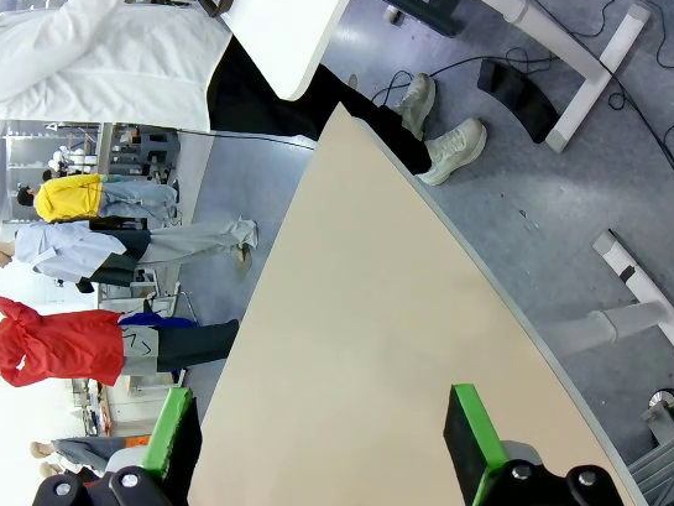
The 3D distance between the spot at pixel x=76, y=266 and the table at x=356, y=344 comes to 2.27 m.
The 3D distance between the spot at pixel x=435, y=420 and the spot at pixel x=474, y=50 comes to 1.32 m.
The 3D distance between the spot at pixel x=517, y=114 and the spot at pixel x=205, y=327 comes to 2.14 m.
